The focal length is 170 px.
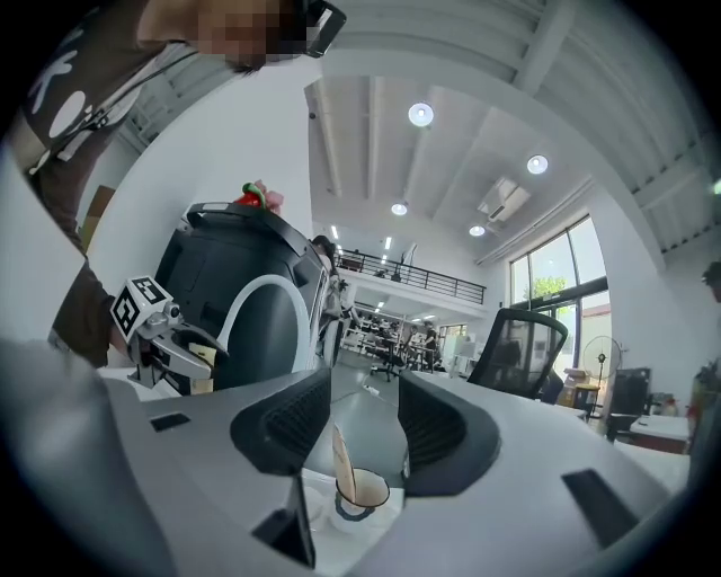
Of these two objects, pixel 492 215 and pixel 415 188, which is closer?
pixel 492 215

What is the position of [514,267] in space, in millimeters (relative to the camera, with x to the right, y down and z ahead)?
(5476, -682, 4883)

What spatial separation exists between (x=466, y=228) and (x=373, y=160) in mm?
4355

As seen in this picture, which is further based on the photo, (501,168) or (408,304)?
(408,304)

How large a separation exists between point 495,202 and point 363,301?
5878mm

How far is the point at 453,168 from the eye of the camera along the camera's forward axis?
423.4 cm

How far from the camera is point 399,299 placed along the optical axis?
6.350m

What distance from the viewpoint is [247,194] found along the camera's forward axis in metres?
0.452

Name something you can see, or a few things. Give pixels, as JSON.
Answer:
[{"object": "toothbrush", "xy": [341, 464]}]

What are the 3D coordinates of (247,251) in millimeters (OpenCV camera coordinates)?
(-328, -100, 431)

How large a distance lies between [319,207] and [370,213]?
212.5cm

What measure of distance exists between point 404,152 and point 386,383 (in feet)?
20.219

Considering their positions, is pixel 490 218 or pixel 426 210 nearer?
pixel 490 218

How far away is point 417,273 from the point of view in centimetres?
627.1

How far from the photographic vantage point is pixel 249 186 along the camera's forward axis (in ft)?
1.454

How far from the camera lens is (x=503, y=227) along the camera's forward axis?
4775mm

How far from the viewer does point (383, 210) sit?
635.9cm

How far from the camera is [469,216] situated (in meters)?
5.450
